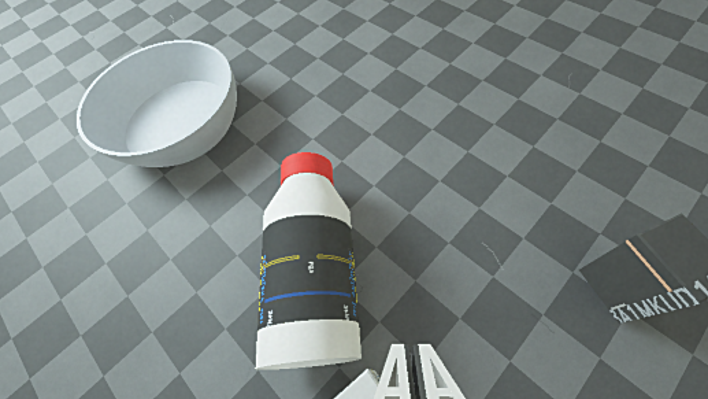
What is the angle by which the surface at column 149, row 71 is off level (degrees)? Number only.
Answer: 68
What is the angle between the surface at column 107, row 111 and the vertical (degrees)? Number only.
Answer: 22
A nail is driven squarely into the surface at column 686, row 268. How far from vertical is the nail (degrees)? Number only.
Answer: 0
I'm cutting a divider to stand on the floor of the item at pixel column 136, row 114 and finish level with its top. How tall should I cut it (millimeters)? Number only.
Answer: 28
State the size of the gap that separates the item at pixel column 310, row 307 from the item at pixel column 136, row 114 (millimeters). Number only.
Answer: 64
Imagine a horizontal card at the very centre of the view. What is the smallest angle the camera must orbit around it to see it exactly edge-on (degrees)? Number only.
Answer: 60
